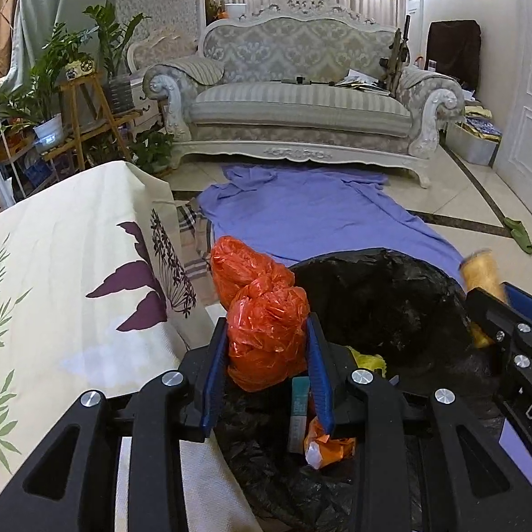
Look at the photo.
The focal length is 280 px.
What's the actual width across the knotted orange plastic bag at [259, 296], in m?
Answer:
0.034 m
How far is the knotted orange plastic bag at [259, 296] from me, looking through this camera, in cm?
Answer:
11.6 cm
